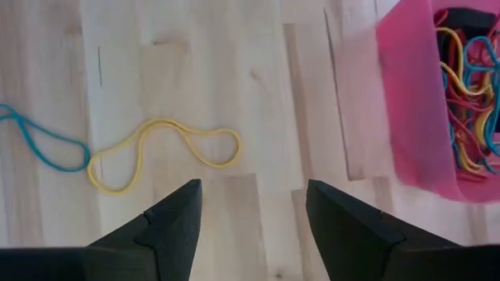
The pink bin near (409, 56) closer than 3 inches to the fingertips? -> no
